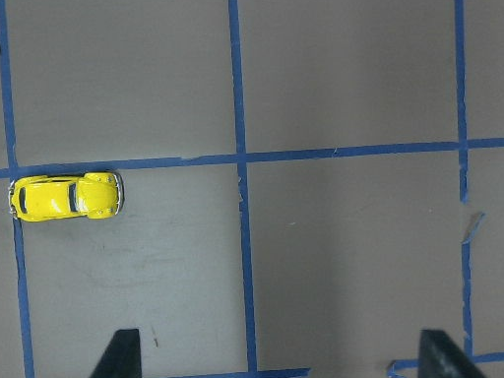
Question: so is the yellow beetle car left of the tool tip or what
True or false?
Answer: true

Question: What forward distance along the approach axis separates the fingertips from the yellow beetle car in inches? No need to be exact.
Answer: 12 inches

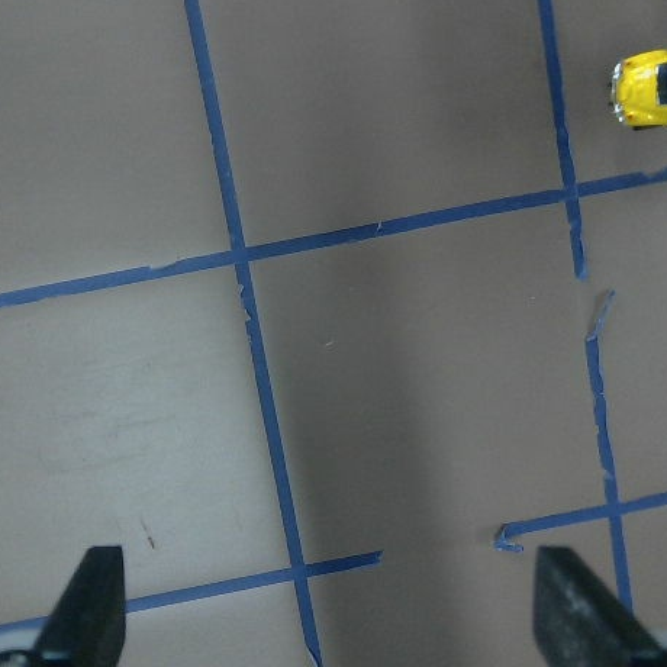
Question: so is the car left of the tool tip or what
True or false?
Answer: false

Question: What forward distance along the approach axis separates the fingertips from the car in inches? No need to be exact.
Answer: 11 inches

